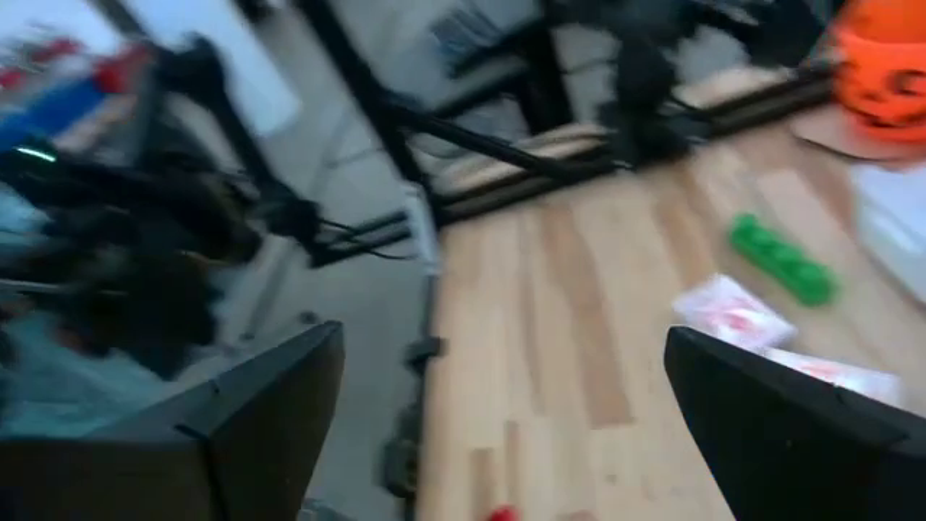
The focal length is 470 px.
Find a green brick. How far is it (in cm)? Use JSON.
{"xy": [757, 240], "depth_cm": 50.7}
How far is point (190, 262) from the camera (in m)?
1.428
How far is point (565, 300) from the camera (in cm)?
60.2
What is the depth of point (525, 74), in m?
1.040
